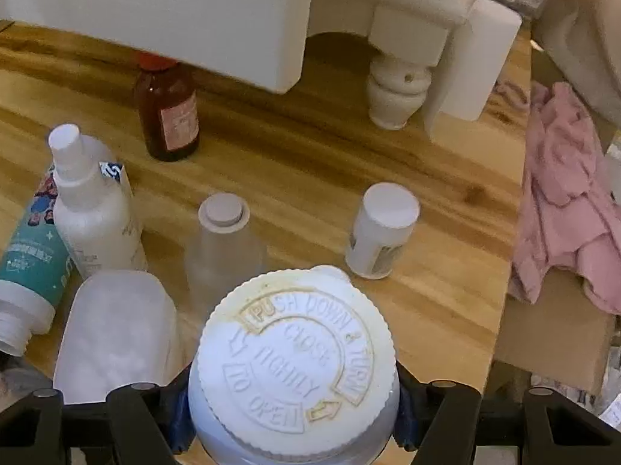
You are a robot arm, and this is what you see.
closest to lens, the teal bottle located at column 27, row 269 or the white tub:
the white tub
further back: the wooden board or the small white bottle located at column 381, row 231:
the wooden board
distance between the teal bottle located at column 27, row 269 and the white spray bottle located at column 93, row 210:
7.8 centimetres
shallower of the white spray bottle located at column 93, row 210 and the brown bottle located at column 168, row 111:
the white spray bottle
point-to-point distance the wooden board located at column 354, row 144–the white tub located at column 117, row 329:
25.6 centimetres
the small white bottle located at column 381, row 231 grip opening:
3.3 centimetres
